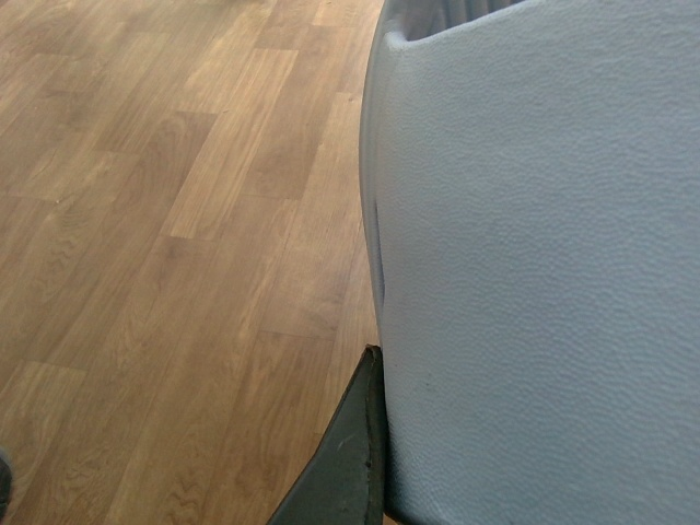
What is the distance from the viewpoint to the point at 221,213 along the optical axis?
698 millimetres

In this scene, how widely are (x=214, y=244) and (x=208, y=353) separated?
0.18 m

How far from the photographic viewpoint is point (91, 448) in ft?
1.71

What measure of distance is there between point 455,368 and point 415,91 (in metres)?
0.04

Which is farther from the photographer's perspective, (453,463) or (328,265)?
(328,265)

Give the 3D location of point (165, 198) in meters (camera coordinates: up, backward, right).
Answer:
(0.118, -0.736, -0.311)

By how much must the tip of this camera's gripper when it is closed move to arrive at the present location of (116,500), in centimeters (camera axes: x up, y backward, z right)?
(-24.1, -38.8, -27.3)

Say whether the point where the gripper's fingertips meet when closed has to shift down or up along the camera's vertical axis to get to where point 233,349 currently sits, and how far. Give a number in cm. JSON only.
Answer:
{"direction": "down", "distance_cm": 8.5}

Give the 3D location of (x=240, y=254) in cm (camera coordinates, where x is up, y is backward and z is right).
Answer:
(2.1, -65.9, -16.5)

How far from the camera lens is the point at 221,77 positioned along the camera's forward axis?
35.10 inches

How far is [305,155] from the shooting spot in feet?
2.52

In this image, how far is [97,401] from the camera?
552mm

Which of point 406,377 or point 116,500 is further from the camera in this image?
point 116,500

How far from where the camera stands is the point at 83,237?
70.2cm

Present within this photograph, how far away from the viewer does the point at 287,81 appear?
2.845 ft

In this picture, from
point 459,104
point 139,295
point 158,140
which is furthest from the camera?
point 158,140

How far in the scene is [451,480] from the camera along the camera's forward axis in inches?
2.47

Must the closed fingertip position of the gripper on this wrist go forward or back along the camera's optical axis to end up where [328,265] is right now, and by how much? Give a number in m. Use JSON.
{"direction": "forward", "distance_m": 0.533}

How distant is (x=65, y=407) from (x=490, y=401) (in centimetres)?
63.7

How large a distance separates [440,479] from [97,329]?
2.159 ft

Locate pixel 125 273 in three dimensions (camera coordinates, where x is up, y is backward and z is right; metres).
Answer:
(-0.008, -0.656, -0.339)

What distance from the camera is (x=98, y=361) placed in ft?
1.91

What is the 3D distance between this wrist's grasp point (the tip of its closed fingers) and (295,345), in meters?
0.48

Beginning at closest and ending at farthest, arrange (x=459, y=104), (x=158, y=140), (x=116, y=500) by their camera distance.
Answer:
(x=459, y=104), (x=116, y=500), (x=158, y=140)

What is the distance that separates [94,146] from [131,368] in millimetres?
482

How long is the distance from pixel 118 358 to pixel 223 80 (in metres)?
0.59
